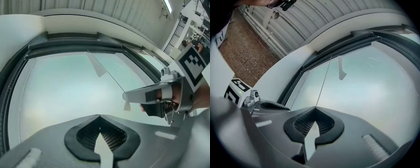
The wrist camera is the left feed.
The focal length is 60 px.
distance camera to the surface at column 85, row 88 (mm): 261
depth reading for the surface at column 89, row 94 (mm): 248
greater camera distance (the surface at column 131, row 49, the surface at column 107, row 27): surface at column 107, row 27
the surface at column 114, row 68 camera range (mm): 440
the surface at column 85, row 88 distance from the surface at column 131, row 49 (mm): 604
